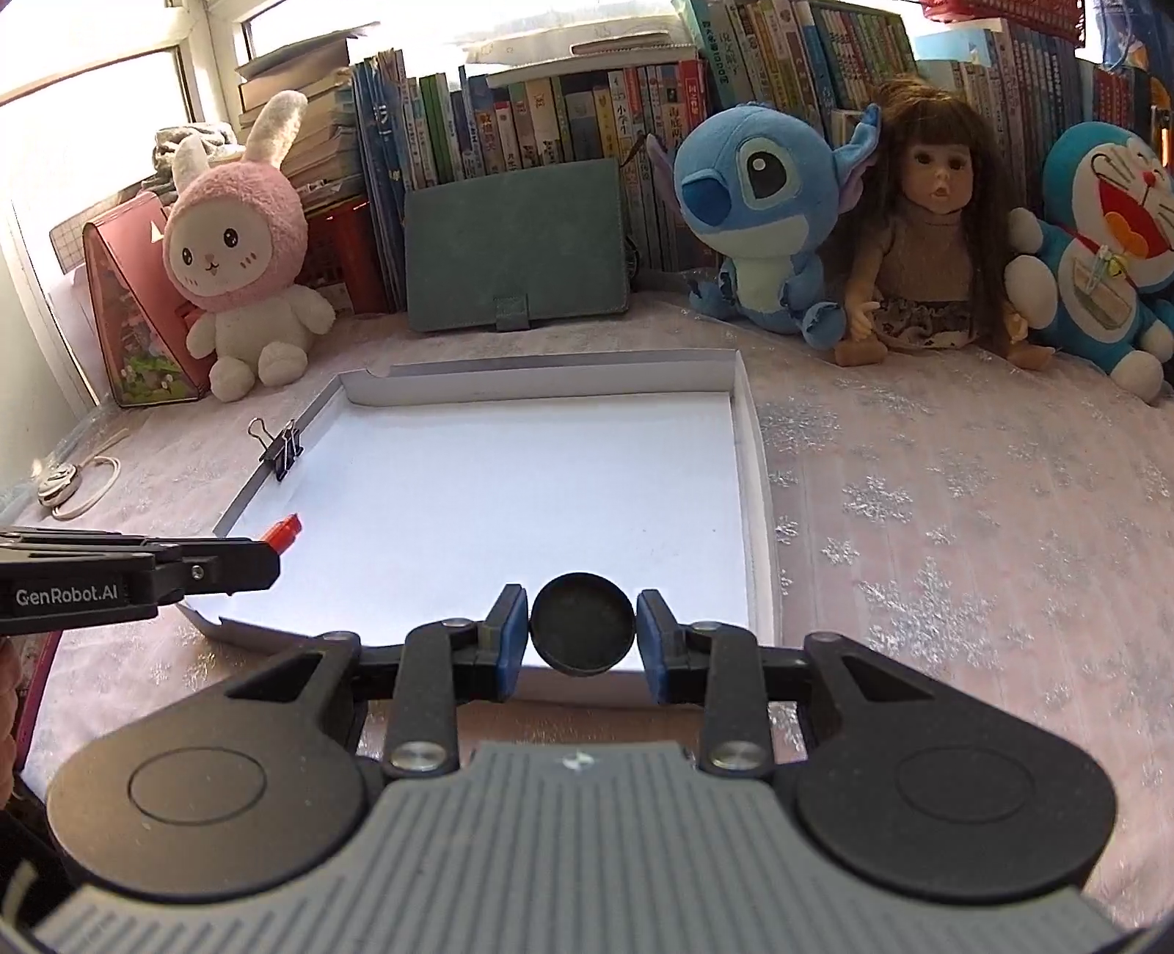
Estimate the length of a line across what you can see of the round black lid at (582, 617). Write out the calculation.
Actual size: about 2.9 cm
Edge pixels: (582, 572), (582, 676)
Size in the image = 676 - 572 = 104 px
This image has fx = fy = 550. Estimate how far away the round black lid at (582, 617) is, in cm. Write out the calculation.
Distance from the camera = focal length * actual size / size in the image = 550 * 2.9 / 104 = 15.3 cm
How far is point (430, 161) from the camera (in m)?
0.49
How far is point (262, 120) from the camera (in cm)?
38.7
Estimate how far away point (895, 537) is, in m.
0.25
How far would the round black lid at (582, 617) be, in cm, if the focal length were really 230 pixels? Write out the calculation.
Distance from the camera = focal length * actual size / size in the image = 230 * 2.9 / 104 = 6.4 cm
